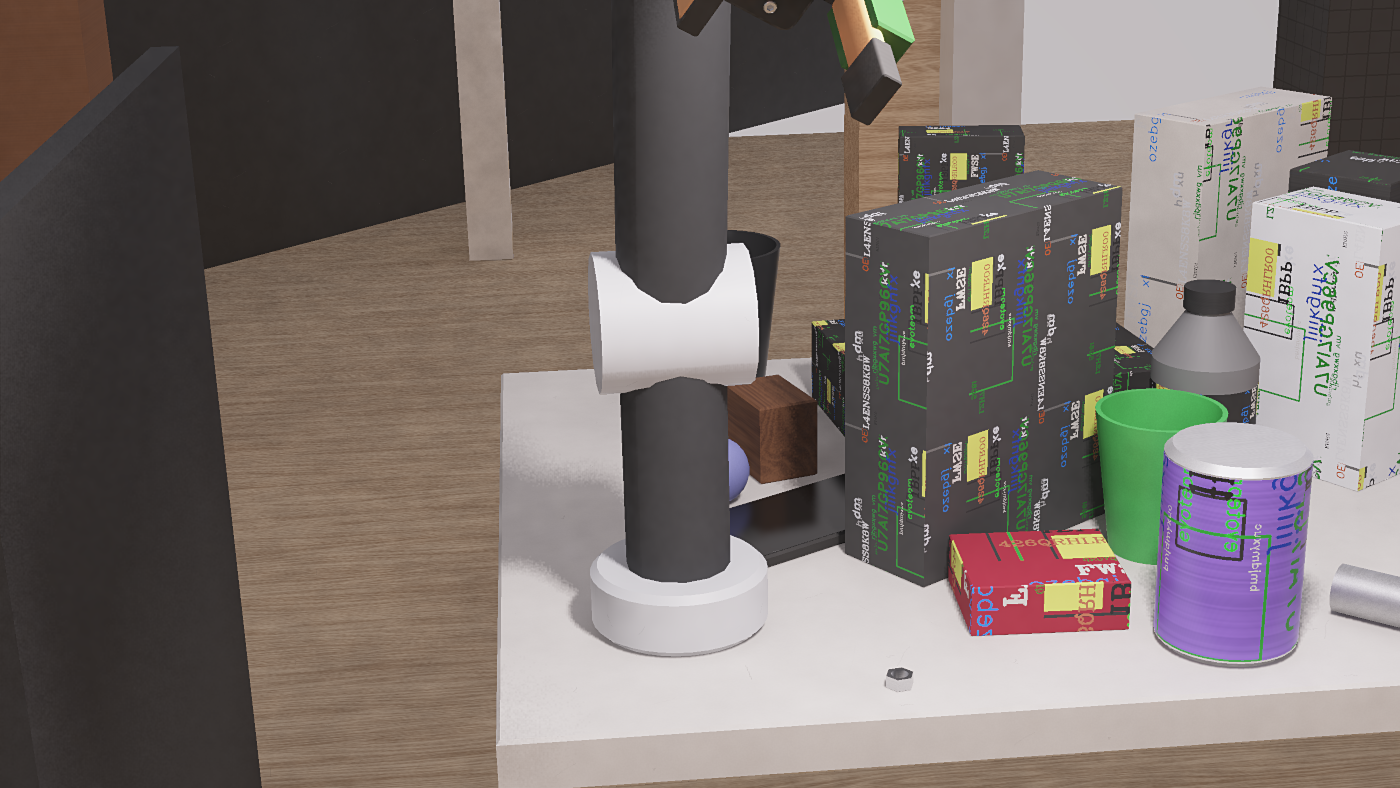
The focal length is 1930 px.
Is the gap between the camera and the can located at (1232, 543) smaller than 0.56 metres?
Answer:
No
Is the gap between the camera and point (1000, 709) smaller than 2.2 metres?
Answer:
Yes
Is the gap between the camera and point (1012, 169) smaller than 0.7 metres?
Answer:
No
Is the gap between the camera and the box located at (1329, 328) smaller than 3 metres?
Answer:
Yes
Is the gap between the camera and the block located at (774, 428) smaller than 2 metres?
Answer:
Yes
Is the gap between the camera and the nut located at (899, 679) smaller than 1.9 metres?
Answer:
Yes
